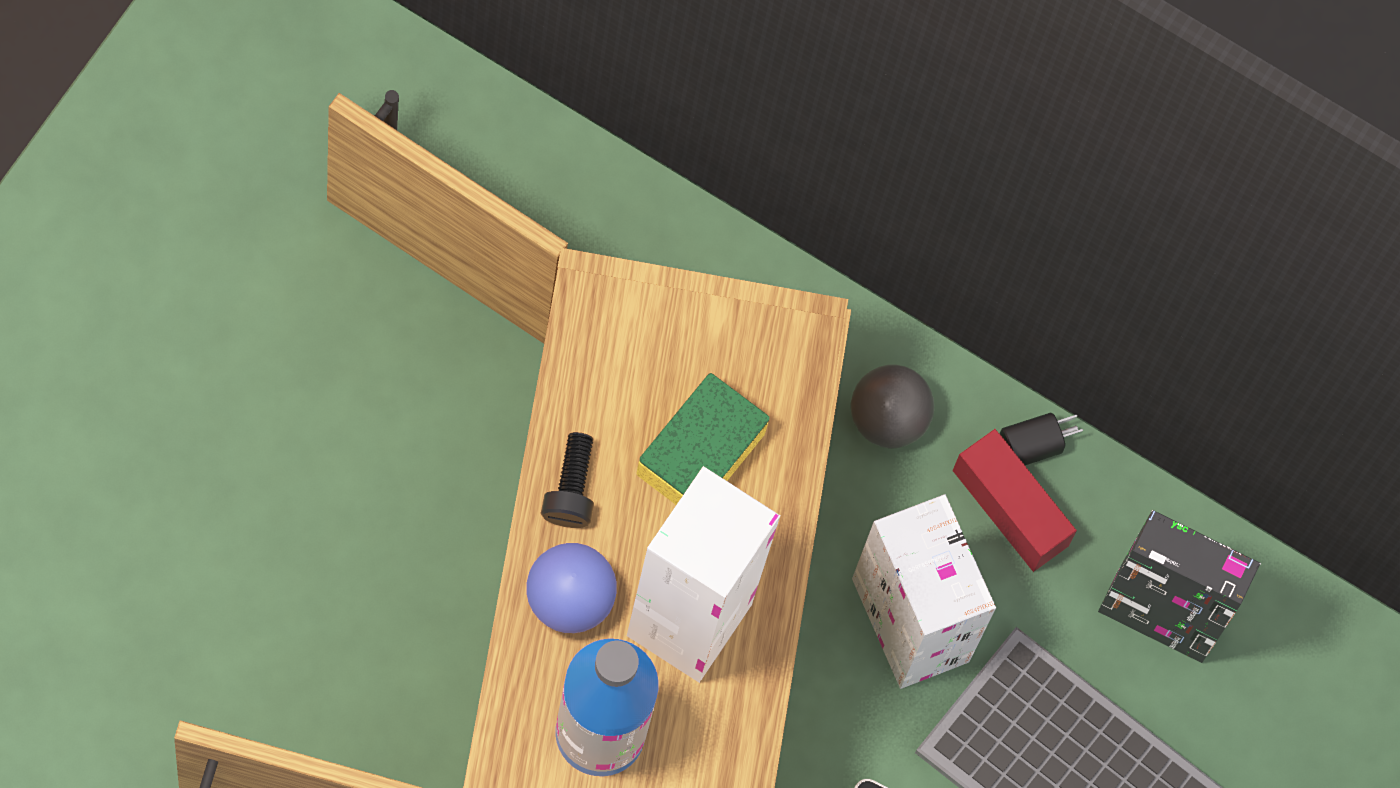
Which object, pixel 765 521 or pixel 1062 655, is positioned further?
pixel 1062 655

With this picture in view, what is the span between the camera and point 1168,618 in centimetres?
381.2

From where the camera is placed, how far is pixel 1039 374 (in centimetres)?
459.2

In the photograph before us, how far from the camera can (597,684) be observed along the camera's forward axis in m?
3.43

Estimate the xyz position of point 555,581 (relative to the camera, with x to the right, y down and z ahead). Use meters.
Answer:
(-0.106, 0.137, 3.567)

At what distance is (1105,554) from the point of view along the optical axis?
3892mm

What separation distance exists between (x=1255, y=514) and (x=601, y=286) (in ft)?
3.53

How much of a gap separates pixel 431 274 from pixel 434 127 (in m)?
0.13

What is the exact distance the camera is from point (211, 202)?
3.93 meters

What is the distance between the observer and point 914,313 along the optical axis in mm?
4640

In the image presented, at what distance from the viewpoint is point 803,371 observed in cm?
370.1

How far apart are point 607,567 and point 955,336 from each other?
3.627 ft

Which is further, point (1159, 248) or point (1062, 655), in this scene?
point (1159, 248)

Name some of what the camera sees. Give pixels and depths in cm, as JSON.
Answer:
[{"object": "ball", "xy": [571, 588], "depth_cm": 356.4}, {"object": "bolt", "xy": [571, 486], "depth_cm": 362.9}]

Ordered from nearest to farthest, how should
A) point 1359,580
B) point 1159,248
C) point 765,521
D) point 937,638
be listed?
point 765,521 < point 937,638 < point 1159,248 < point 1359,580

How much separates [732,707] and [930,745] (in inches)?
10.22

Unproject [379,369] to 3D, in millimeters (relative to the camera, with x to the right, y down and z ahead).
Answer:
(-256, -20, 3893)

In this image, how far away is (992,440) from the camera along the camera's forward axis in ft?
12.69
